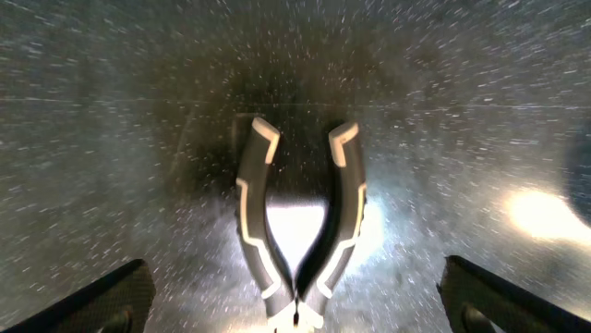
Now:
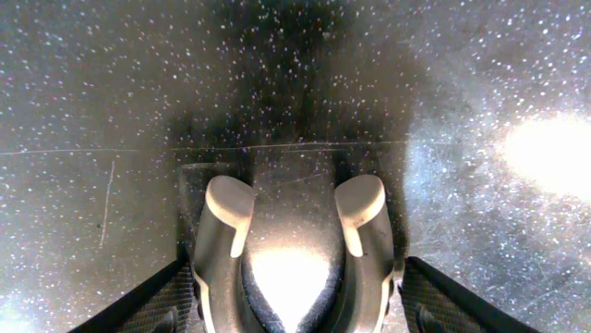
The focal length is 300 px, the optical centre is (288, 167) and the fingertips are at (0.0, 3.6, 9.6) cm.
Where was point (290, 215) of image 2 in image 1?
[299, 152]
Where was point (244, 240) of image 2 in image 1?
[274, 151]
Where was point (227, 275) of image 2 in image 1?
[262, 175]
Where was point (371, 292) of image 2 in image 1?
[351, 190]
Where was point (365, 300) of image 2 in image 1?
[348, 194]
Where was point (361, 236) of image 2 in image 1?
[344, 150]
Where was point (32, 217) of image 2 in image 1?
[133, 145]
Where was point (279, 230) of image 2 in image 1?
[291, 164]
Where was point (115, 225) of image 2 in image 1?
[184, 154]
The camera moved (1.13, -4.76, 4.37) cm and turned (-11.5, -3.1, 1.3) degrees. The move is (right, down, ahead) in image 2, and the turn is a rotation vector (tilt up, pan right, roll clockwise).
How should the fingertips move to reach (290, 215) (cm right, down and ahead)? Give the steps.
Same point in image 1: (299, 152)
Lens distortion: small
Without the rotation = (299, 152) rotated by (11.5, 3.1, -1.3) degrees = (315, 90)
Parallax in y = 90 − 215 = -125 px
Pixels from centre = 90 − 167 = -77 px
Depth = (focal length × move down − pixels from centre × move ahead) ÷ parallax = (300 × (-4.76) − (-77) × 4.37) ÷ (-125) = (-1428 − (-336.49)) ÷ (-125) = -1091.51 ÷ (-125) = 8.7 cm
Right of the camera = (x − centre x) × depth ÷ focal length = (290 − 288) × 8.7 ÷ 300 = 0.1 cm
Down from the camera = (y − centre y) × depth ÷ focal length = (215 − 167) × 8.7 ÷ 300 = 1.4 cm
Offset = (right, down, depth) − fingertips = (0.1, 1.4, 8.7) − (0.0, 3.6, 9.6) = (0.1, -2.2, -0.9) cm
Between the fingers? no
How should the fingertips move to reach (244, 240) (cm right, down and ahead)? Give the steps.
Same point in image 1: (274, 151)
Lens distortion: small
Without the rotation = (274, 151) rotated by (11.5, 3.1, -1.3) degrees = (289, 89)
Parallax in y = 89 − 240 = -151 px
Pixels from centre = 89 − 167 = -78 px
Depth = (focal length × move down − pixels from centre × move ahead) ÷ parallax = (300 × (-4.76) − (-78) × 4.37) ÷ (-151) = (-1428 − (-340.86)) ÷ (-151) = -1087.14 ÷ (-151) = 7.2 cm
Right of the camera = (x − centre x) × depth ÷ focal length = (244 − 288) × 7.2 ÷ 300 = -1.1 cm
Down from the camera = (y − centre y) × depth ÷ focal length = (240 − 167) × 7.2 ÷ 300 = 1.8 cm
Offset = (right, down, depth) − fingertips = (-1.1, 1.8, 7.2) − (0.0, 3.6, 9.6) = (-1.1, -1.8, -2.4) cm
Between the fingers? no
